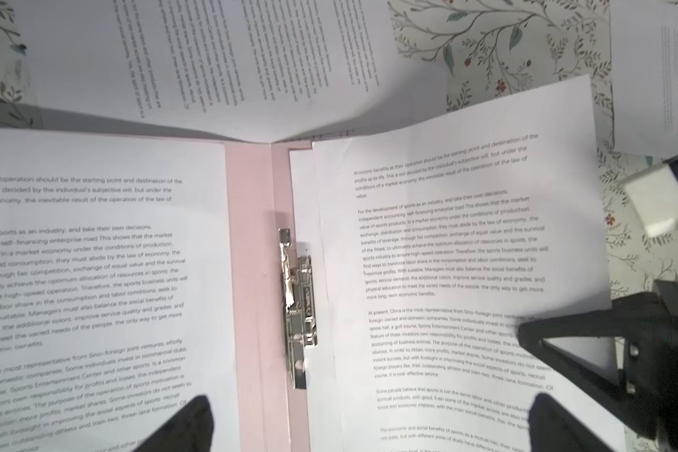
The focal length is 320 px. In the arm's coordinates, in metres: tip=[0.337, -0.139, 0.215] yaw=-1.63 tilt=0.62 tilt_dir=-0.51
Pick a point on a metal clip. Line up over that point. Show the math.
Metal clip: at (298, 311)
Spot straight below the gripper: (299, 311)
Gap right in the image ~ -0.002 m
Gap up in the image ~ -0.001 m
Image right, in the arm's axes = (cos(yaw), sin(yaw)) = (cos(-1.63), sin(-1.63)) = (-0.059, -0.998)
Image up, in the arm's axes = (-sin(yaw), cos(yaw)) = (0.998, -0.059)
Move = gap right * image right + gap up * image up = -0.002 * (-0.059, -0.998) + (-0.001) * (0.998, -0.059) = (-0.001, 0.002) m
Target = tip + move = (0.337, -0.139) + (-0.001, 0.002) = (0.336, -0.137) m
Length of the move = sqrt((-0.001)**2 + 0.002**2) = 0.002 m
Lined up before the move (within 0.02 m)? 0.002 < 0.02, so yes
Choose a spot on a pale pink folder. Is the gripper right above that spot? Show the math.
Pale pink folder: at (272, 403)
Spot straight below the gripper: (299, 311)
Gap right in the image ~ -0.022 m
Gap up in the image ~ -0.072 m
Image right, in the arm's axes = (cos(yaw), sin(yaw)) = (cos(-1.63), sin(-1.63)) = (-0.059, -0.998)
Image up, in the arm's axes = (-sin(yaw), cos(yaw)) = (0.998, -0.059)
Move = gap right * image right + gap up * image up = -0.022 * (-0.059, -0.998) + (-0.072) * (0.998, -0.059) = (-0.071, 0.026) m
Target = tip + move = (0.337, -0.139) + (-0.071, 0.026) = (0.266, -0.113) m
Length of the move = sqrt((-0.071)**2 + 0.026**2) = 0.076 m
Lined up (within 0.02 m)? 0.076 >= 0.02, so no
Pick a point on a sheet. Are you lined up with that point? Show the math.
Sheet: at (463, 226)
Spot straight below the gripper: (299, 311)
Gap right in the image ~ 0.118 m
Gap up in the image ~ 0.065 m
Image right, in the arm's axes = (cos(yaw), sin(yaw)) = (cos(-1.63), sin(-1.63)) = (-0.059, -0.998)
Image up, in the arm's axes = (-sin(yaw), cos(yaw)) = (0.998, -0.059)
Move = gap right * image right + gap up * image up = 0.118 * (-0.059, -0.998) + 0.065 * (0.998, -0.059) = (0.058, -0.122) m
Target = tip + move = (0.337, -0.139) + (0.058, -0.122) = (0.395, -0.261) m
Length of the move = sqrt(0.058**2 + (-0.122)**2) = 0.135 m
Lined up (within 0.02 m)? 0.135 >= 0.02, so no
